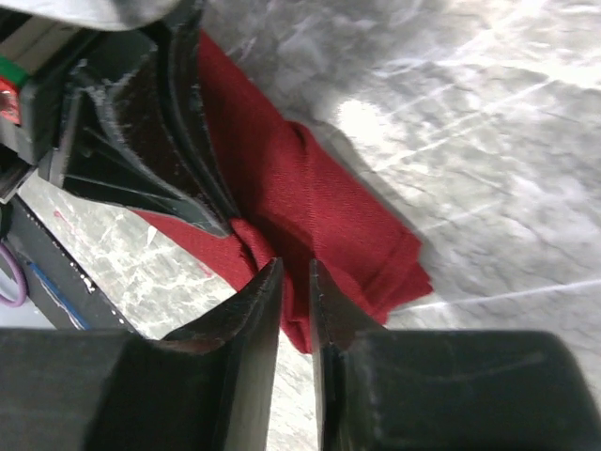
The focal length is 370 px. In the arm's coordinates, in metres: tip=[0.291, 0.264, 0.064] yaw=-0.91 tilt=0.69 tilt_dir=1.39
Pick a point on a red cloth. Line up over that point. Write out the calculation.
Red cloth: at (305, 210)
Spot straight below the gripper: (332, 237)
Gap right in the picture ≈ -0.015 m
Gap up in the picture ≈ 0.012 m
Picture right, in the arm's axes = (cos(yaw), sin(yaw)) = (cos(-0.91), sin(-0.91)) = (0.614, -0.790)
Picture up, in the arm's axes = (-sin(yaw), cos(yaw)) = (0.790, 0.614)
Move = gap right × picture right + gap up × picture up = -0.015 × (0.614, -0.790) + 0.012 × (0.790, 0.614) = (0.000, 0.019) m
Goal = tip + move = (0.291, 0.264) + (0.000, 0.019) = (0.291, 0.283) m
Distance to move = √(0.000² + 0.019²) = 0.019 m
Lined up before moving (within 0.02 m)? 0.019 < 0.02, so yes
